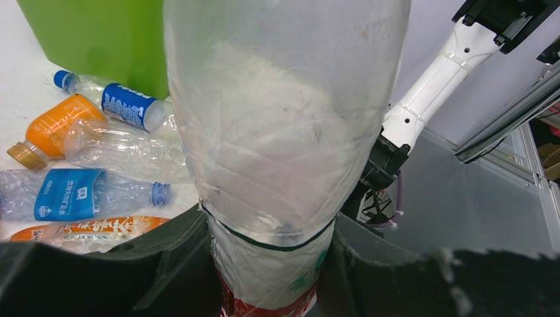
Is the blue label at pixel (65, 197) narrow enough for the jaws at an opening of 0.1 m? Yep
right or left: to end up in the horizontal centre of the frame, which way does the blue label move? Right
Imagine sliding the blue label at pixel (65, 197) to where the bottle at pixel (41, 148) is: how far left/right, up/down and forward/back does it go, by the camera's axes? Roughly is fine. Left by 0.05 m, up by 0.06 m, forward by 0.02 m
